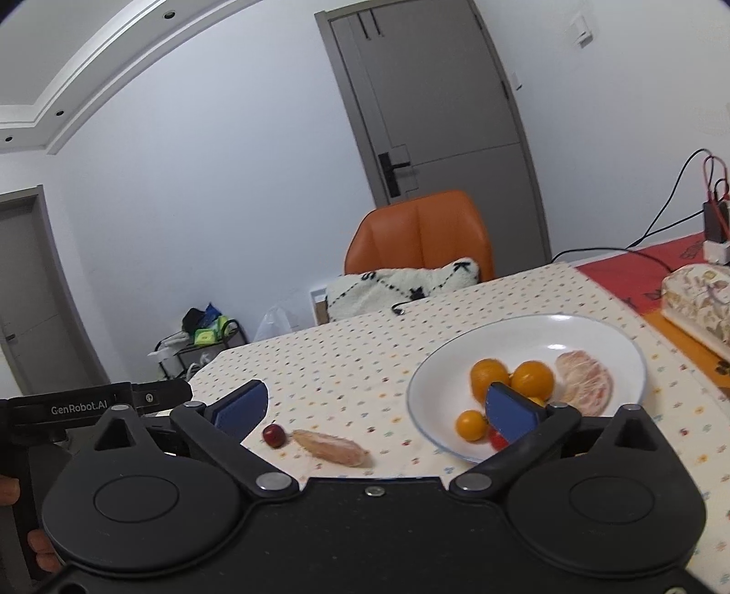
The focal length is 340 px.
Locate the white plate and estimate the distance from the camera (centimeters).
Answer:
(525, 338), 33.3 centimeters

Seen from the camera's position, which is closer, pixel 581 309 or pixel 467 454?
pixel 467 454

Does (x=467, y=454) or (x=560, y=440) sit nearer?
(x=560, y=440)

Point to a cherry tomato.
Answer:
(498,440)

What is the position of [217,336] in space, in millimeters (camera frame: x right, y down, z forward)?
(-921, 206, 1839)

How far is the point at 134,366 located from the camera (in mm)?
2241

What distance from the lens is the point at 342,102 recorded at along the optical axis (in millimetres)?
1586

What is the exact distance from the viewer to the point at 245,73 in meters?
1.54

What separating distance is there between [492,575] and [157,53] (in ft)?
8.70

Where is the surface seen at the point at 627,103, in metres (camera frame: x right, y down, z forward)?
(0.751, -0.590, 0.671)

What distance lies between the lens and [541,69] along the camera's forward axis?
1.07 meters

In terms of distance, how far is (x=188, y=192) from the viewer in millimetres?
1787

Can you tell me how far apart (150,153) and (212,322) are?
1206 mm

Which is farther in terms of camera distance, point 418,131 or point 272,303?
point 272,303

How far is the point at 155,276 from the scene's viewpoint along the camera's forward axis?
1976mm

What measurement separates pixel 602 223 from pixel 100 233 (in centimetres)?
307.0

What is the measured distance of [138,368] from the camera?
88.39 inches

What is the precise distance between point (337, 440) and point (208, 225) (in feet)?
6.37

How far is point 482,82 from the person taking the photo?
1484 mm
